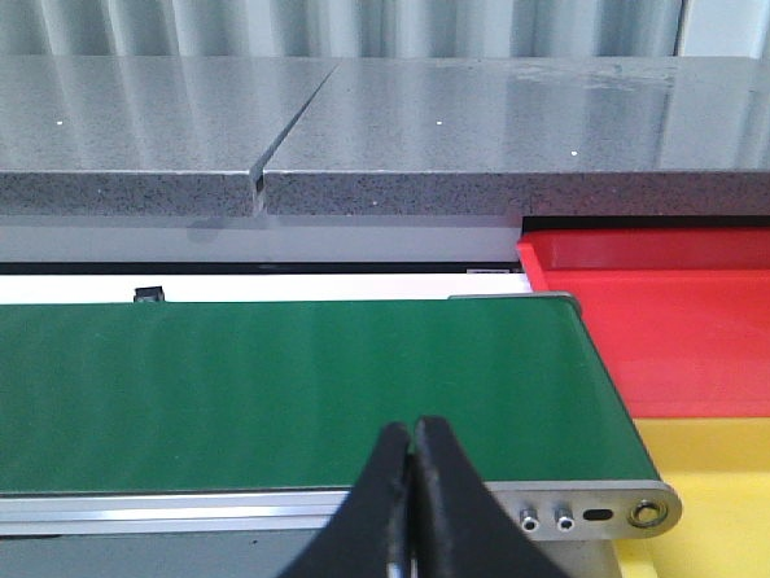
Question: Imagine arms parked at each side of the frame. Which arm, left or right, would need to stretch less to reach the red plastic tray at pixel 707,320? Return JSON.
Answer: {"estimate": "right"}

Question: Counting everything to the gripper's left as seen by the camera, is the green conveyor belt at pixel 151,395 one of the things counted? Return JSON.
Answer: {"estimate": "yes"}

